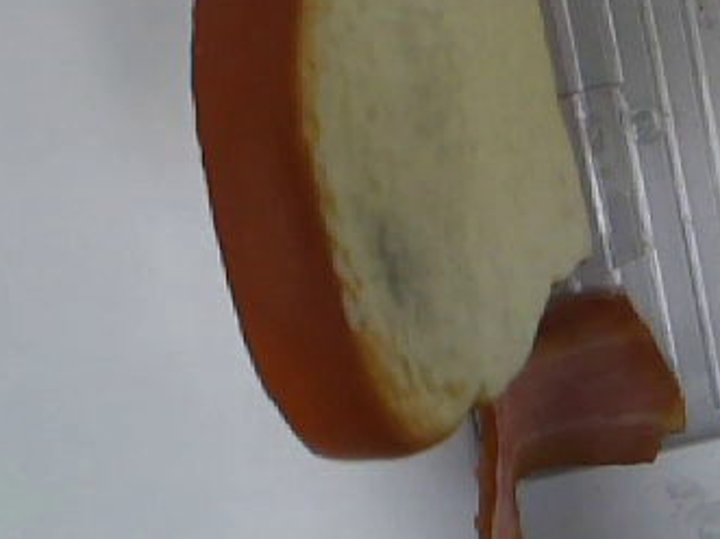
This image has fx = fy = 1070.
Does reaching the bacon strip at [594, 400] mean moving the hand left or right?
right
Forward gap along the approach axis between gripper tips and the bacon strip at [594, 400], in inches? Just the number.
5.7
